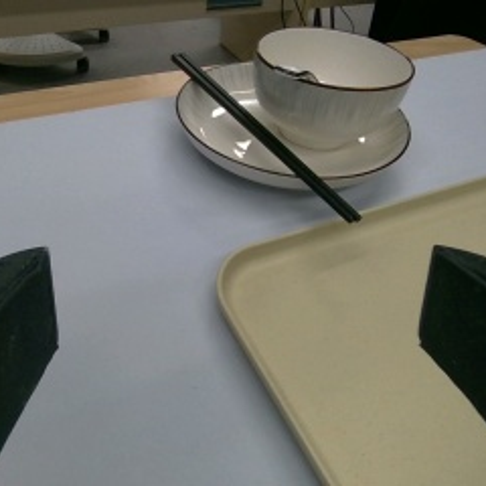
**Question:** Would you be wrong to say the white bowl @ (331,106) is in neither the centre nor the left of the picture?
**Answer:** No.

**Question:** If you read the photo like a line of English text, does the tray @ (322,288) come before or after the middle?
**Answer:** After.

